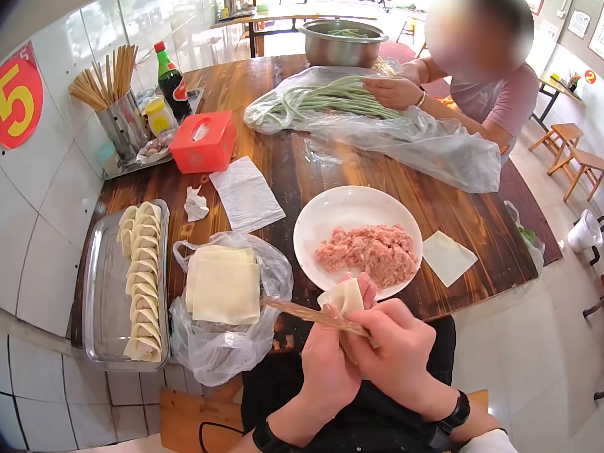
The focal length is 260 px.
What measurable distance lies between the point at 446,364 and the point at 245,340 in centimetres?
51.2

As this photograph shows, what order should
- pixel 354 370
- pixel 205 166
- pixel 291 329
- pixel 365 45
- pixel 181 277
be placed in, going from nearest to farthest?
pixel 354 370 → pixel 291 329 → pixel 181 277 → pixel 205 166 → pixel 365 45

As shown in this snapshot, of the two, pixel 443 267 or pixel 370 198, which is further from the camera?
pixel 370 198

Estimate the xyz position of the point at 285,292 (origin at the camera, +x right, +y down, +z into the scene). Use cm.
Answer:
(-2.5, 9.4, 35.5)

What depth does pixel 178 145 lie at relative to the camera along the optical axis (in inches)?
17.79

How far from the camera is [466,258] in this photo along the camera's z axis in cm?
37.6

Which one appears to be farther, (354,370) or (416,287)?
(416,287)

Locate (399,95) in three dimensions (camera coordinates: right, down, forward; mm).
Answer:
(215, -304, 500)

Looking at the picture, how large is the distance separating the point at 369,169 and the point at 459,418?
1.542 ft

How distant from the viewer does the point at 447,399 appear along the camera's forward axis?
22.6 cm

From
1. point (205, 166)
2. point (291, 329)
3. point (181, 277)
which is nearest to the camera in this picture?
point (291, 329)

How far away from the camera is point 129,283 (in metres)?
0.34

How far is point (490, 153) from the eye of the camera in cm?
41.6

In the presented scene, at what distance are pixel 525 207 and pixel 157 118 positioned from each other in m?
2.10

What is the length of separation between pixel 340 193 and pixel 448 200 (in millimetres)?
227

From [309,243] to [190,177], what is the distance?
0.30 m

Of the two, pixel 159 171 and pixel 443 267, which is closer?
pixel 443 267

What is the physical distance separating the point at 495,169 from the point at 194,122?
0.65 metres

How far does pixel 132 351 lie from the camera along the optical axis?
28.8 cm

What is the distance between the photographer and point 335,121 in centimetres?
49.7

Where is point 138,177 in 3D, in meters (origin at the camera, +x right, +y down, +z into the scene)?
(-0.396, -0.117, 0.515)

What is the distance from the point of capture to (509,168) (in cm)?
151.5

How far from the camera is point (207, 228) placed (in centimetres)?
42.9
